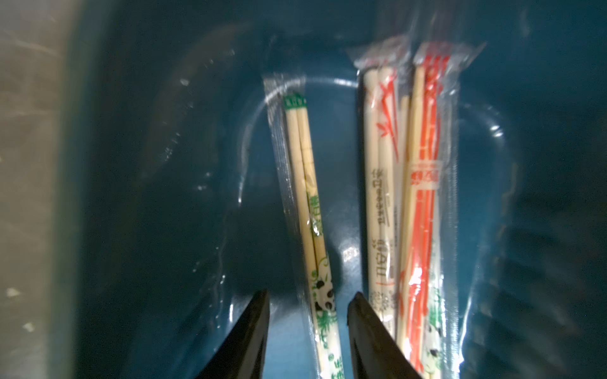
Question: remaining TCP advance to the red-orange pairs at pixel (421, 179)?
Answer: ~20 millimeters

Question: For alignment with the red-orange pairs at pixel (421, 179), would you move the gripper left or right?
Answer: right

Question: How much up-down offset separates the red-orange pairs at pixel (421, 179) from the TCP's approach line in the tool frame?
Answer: up by 49 millimeters

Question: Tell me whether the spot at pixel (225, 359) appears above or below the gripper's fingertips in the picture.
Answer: below

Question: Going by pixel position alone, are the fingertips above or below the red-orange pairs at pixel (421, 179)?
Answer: below

